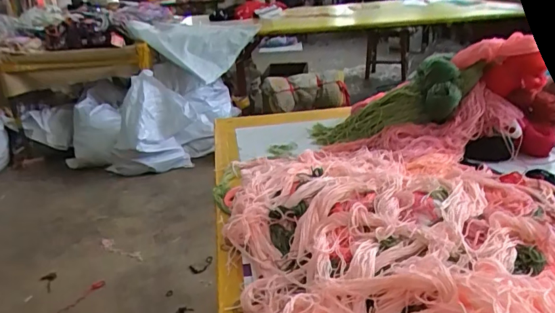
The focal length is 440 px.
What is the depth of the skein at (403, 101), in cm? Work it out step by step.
Edges: (311, 135), (486, 64)
True size ≈ 38.1 cm
Size in pixels = sqrt((486 - 311)^2 + (135 - 64)^2) = 189 px
Depth = focal length * true size / size in pixels = 440 * 38.1 / 189 = 88.7 cm
